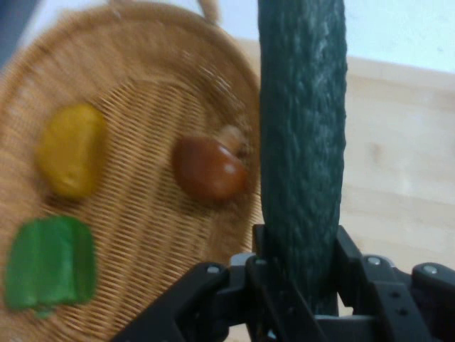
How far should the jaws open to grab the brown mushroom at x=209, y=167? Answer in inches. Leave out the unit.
2.5
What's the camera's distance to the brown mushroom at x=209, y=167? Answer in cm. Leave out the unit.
37.1
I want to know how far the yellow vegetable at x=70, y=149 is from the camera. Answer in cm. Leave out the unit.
39.5
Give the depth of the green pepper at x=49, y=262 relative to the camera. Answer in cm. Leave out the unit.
36.6
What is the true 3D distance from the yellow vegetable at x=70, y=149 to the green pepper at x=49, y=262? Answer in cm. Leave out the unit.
10.2
